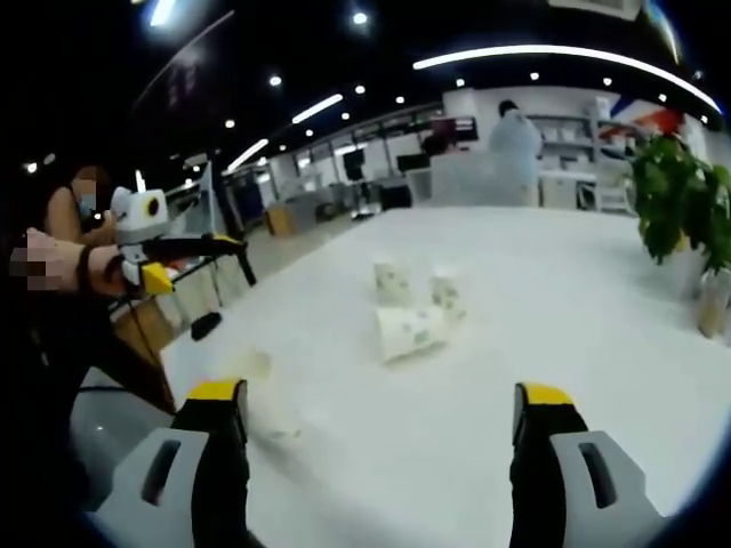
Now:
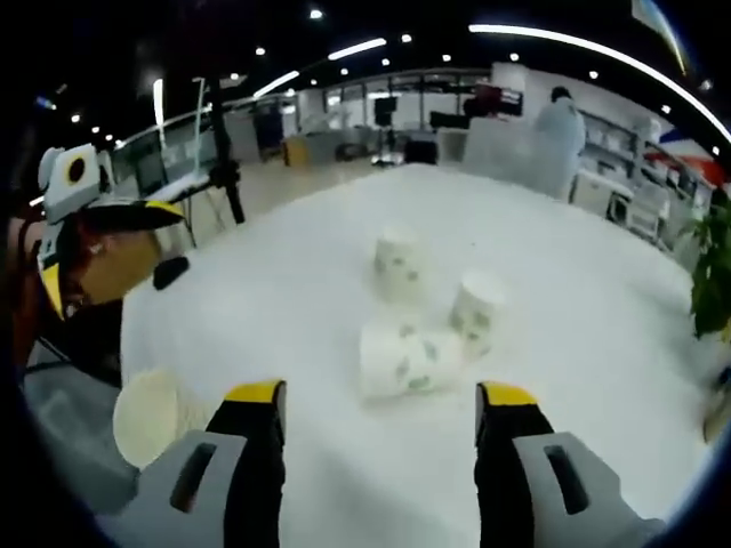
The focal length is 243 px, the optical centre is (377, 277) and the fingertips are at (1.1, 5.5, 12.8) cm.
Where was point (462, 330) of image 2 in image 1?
[441, 304]
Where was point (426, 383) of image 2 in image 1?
[426, 338]
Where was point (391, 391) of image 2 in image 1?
[404, 346]
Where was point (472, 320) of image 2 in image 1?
[445, 294]
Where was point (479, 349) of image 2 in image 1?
[456, 314]
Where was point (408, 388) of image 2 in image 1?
[415, 345]
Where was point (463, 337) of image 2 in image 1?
[443, 308]
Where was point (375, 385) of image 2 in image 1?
[394, 345]
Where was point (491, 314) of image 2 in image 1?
[457, 286]
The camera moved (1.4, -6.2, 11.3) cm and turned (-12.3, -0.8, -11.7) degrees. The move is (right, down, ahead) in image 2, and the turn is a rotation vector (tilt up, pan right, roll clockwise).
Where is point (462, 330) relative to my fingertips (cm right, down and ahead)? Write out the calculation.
In image 1: (441, 304)
Lens distortion: small
Corrected for the turn = (441, 304) rotated by (12.3, 0.8, 11.7) degrees = (443, 265)
Parallax in y = 265 - 330 = -65 px
Pixels from centre = 265 - 277 = -12 px
Depth = (focal length × move down - pixels from centre × move ahead) / parallax = (243 × (-6.2) - (-12) × 11.3) / (-65) = (-1506.6 - (-135.6)) / (-65) = -1371 / (-65) = 21.1 cm
Right of the camera ≈ 7.8 cm
Down from the camera ≈ 4.9 cm
Offset = (right, down, depth) - fingertips = (7.8, 4.9, 21.1) - (1.1, 5.5, 12.8) = (6.7, -0.6, 8.3) cm
Would closing now pinch that exact spot? no
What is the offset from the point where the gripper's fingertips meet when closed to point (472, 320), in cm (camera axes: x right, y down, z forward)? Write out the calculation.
In image 1: (445, 294)
Lens distortion: small
Corrected for the turn = (445, 294) rotated by (12.3, 0.8, 11.7) degrees = (449, 256)
Parallax in y = 256 - 320 = -64 px
Pixels from centre = 256 - 277 = -21 px
Depth = (focal length × move down - pixels from centre × move ahead) / parallax = (243 × (-6.2) - (-21) × 11.3) / (-64) = (-1506.6 - (-237.3)) / (-64) = -1269.3 / (-64) = 19.8 cm
Right of the camera ≈ 8.2 cm
Down from the camera ≈ 3.7 cm
Offset = (right, down, depth) - fingertips = (8.2, 3.7, 19.8) - (1.1, 5.5, 12.8) = (7.1, -1.8, 7.0) cm
Would closing now pinch that exact spot? no
